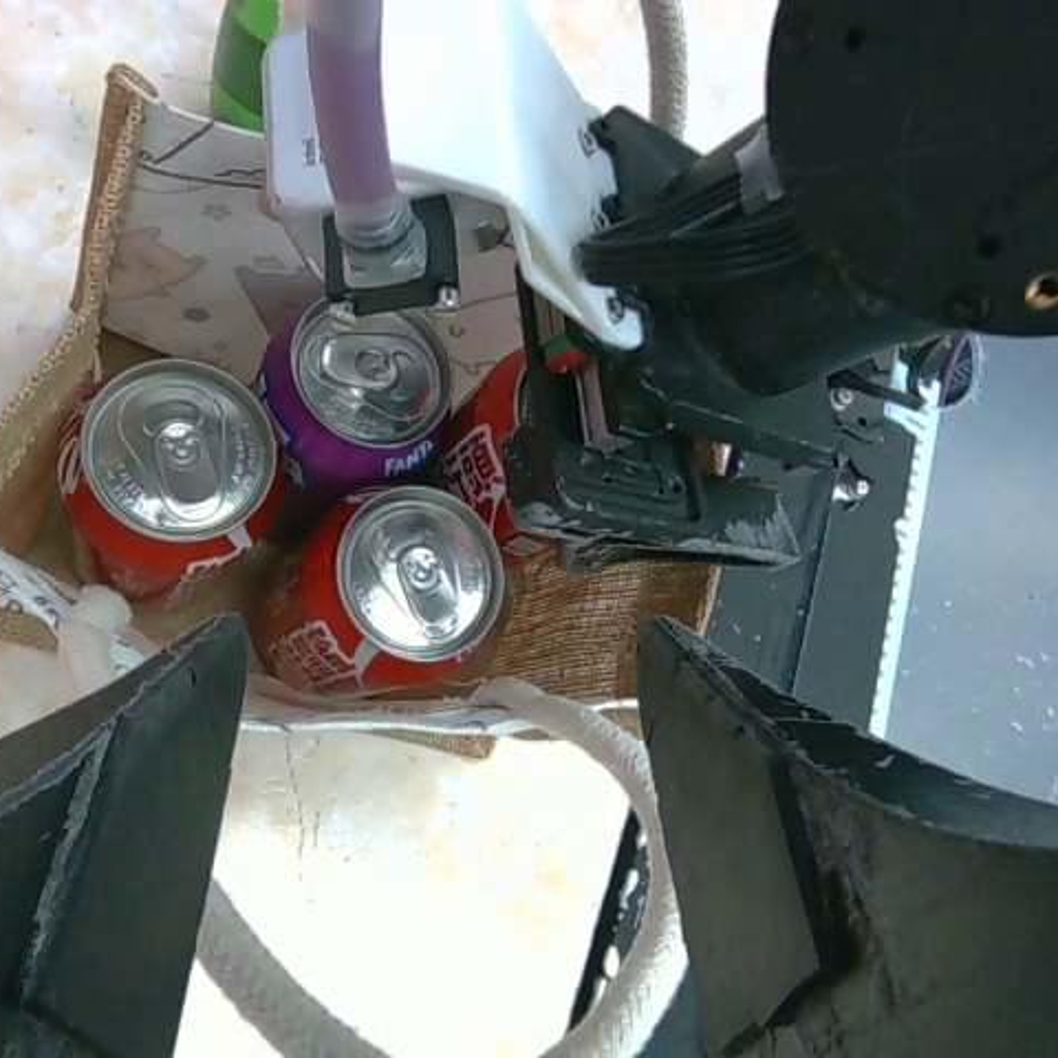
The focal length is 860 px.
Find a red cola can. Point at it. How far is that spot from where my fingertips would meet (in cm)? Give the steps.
Where the fingertips would meet: at (442, 641), depth ≈ 14.9 cm
Red cola can: at (389, 596), depth ≈ 25.5 cm
Ahead = object depth - fingertip depth = 25.5 - 14.9 = 10.6 cm
Right of the fingertips ≈ -1.5 cm
Down from the fingertips ≈ 0.0 cm
Distance = sqrt(ahead^2 + right^2 + down^2) = sqrt(10.6^2 + (-1.5)^2 + 0.0^2) = 10.7 cm
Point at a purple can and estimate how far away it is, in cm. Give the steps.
Position in the image: (360, 395)
Edge pixels: (272, 420), (447, 360)
Apparent size = sqrt((447 - 272)^2 + (420 - 360)^2) = 185 px
Actual size ≈ 6.1 cm
Distance = focal length * actual size / apparent size = 860 * 6.1 / 185 = 28.4 cm
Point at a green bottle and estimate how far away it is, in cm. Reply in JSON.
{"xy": [236, 49], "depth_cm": 33.4}
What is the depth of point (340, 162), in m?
0.13
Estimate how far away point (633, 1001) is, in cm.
14.7
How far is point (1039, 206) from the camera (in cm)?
8.4
